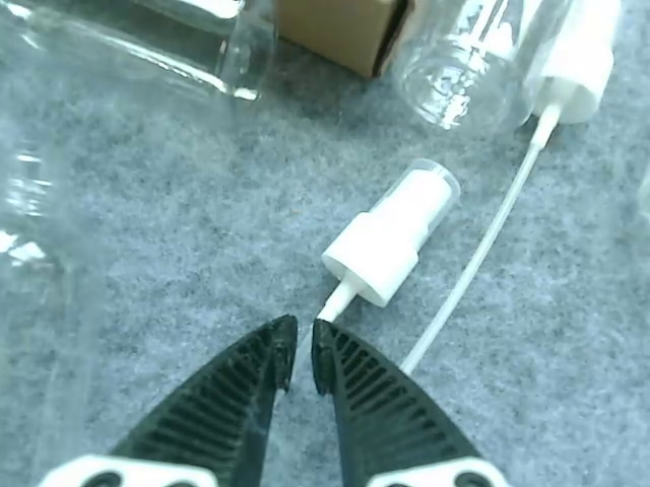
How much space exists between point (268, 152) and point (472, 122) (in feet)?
0.217

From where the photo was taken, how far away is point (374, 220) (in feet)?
0.414

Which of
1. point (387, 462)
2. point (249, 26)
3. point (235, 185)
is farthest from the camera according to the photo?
point (235, 185)

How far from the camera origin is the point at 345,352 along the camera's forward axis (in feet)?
0.355

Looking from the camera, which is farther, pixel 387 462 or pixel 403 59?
pixel 403 59

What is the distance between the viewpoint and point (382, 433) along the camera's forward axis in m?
0.086

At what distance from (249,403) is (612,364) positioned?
0.373 feet

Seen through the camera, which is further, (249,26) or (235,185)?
(235,185)

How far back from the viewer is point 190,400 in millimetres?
91

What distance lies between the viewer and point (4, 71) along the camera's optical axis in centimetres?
14.2

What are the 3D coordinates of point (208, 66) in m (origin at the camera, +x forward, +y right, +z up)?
(0.130, -0.036, 0.050)

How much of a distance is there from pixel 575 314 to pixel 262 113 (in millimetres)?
116

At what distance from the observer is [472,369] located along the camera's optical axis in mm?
138

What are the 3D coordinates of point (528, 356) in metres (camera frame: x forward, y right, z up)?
(0.140, 0.058, -0.034)

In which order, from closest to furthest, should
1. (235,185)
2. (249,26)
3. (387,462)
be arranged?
(387,462), (249,26), (235,185)

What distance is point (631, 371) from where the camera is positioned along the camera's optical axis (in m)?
0.141

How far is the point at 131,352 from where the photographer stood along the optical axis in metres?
0.132

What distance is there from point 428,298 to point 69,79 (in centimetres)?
13.0

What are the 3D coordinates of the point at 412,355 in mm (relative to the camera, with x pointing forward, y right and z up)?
(137, 23, -33)

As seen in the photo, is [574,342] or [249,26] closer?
[249,26]

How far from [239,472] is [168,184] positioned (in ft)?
0.298

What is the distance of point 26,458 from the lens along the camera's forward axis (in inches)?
4.92

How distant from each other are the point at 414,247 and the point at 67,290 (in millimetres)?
100
